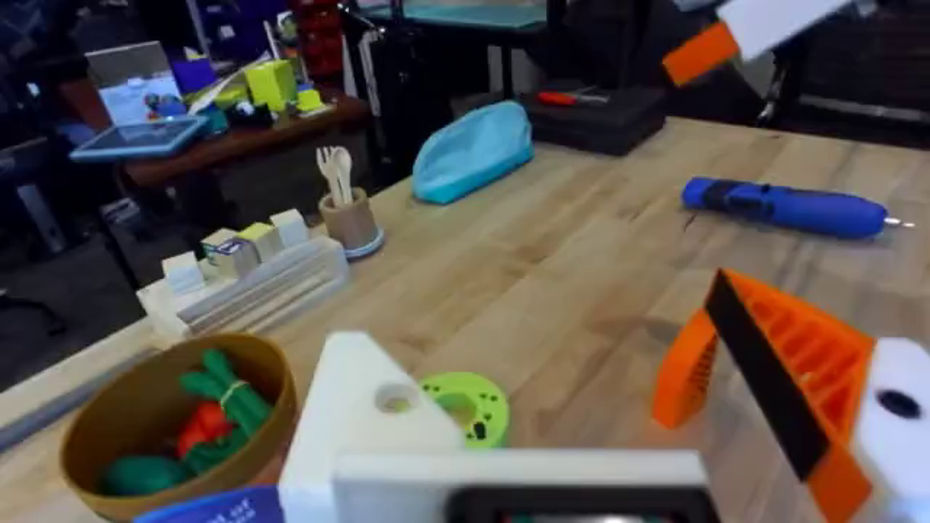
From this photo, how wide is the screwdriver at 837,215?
approximately 4.5 cm

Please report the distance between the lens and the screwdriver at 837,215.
approximately 55.9 cm

